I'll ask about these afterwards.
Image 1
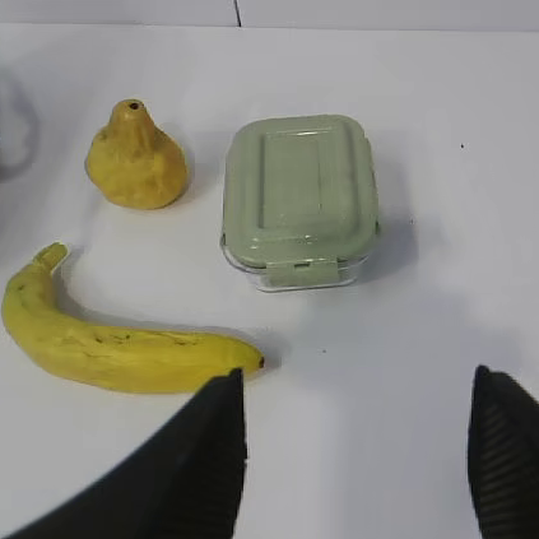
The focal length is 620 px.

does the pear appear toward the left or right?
left
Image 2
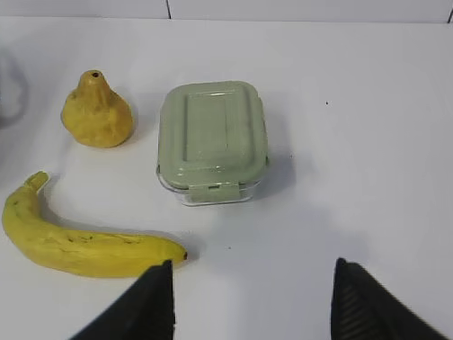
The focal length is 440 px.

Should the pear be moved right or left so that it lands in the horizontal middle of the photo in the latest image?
right
